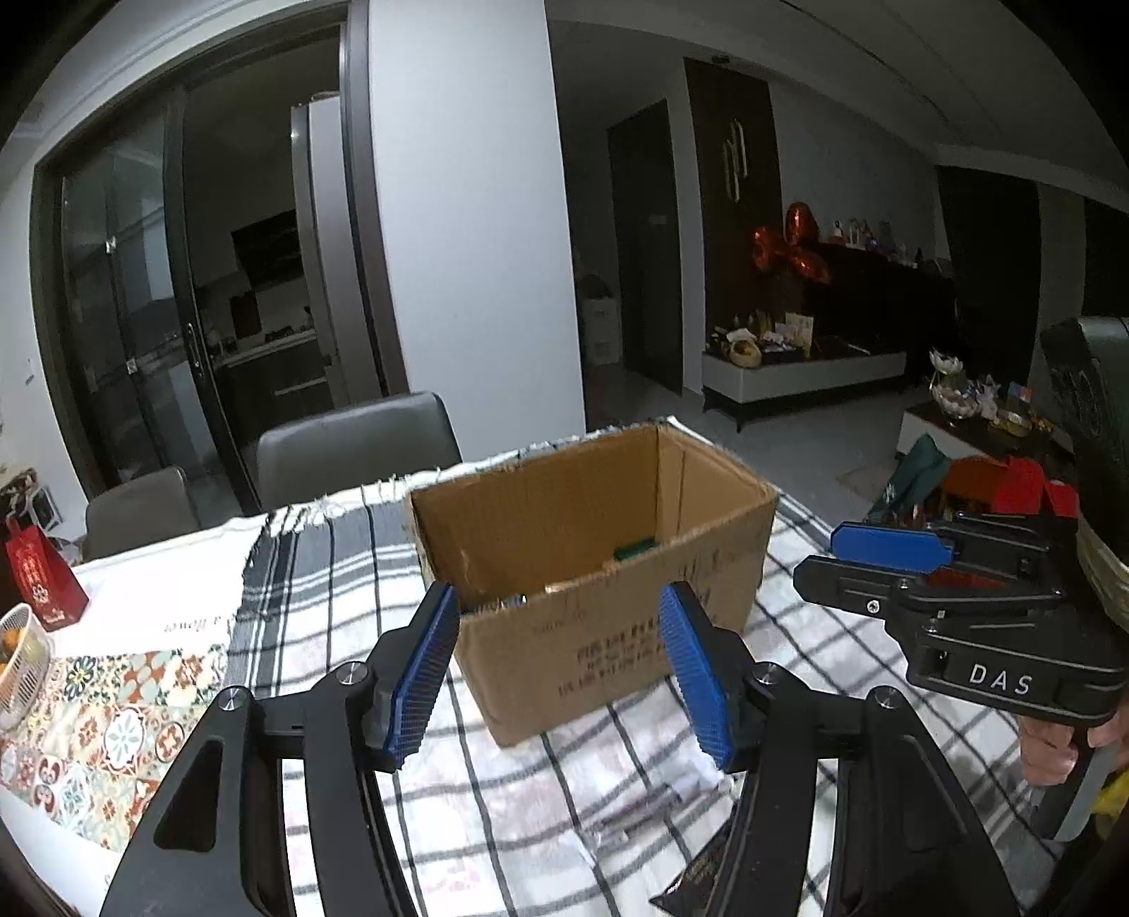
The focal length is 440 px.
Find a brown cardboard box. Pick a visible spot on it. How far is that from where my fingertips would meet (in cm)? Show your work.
Where the fingertips would meet: at (558, 592), depth ≈ 13.1 cm
Brown cardboard box: at (538, 527), depth ≈ 37.5 cm
Forward = object depth - fingertip depth = 37.5 - 13.1 = 24.4 cm
Right of the fingertips ≈ -1.7 cm
Down from the fingertips ≈ 0.7 cm
Total distance = sqrt(forward^2 + right^2 + down^2) = sqrt(24.4^2 + (-1.7)^2 + 0.7^2) = 24.5 cm
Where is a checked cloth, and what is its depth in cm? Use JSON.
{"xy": [484, 820], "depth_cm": 22.5}
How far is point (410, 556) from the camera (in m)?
0.488
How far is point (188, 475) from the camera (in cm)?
125.2
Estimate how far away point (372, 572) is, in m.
0.468
